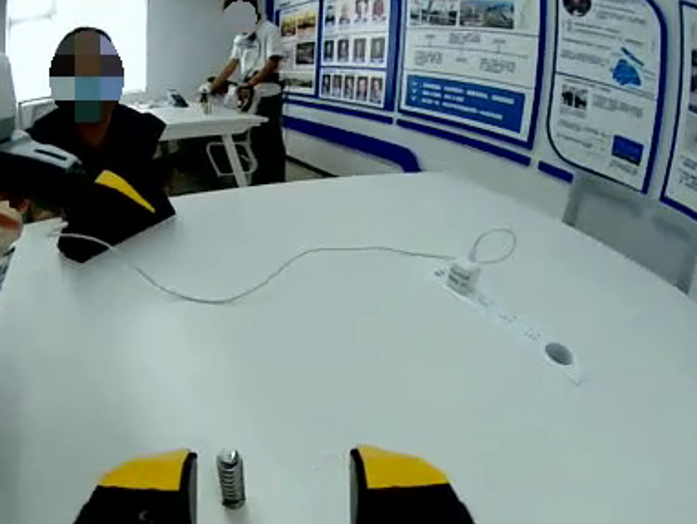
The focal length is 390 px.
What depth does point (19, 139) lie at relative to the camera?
18.7 cm

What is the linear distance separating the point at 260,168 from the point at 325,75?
1.592m

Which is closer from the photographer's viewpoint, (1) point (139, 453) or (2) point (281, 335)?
(1) point (139, 453)

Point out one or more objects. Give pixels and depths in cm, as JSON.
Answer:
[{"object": "table", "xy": [296, 349], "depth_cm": 37.2}]

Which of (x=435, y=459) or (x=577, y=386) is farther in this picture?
(x=577, y=386)

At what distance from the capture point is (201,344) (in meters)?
0.357

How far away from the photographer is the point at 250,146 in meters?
2.449

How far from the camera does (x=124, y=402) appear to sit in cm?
27.1

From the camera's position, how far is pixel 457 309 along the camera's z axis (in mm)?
479

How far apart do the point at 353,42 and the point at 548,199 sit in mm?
2172

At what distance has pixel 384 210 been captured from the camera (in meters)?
0.783

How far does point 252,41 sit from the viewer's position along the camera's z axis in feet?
7.849

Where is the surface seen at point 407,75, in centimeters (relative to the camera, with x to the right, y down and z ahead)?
(50.3, -141.0, 269.2)

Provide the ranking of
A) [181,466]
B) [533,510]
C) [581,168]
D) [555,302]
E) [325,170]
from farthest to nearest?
[325,170]
[581,168]
[555,302]
[533,510]
[181,466]

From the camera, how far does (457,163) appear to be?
255.3 centimetres

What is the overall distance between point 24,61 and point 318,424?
4789 millimetres

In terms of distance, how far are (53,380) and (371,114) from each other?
3.228 meters

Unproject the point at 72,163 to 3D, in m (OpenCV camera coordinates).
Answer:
(-0.181, -0.069, 0.203)
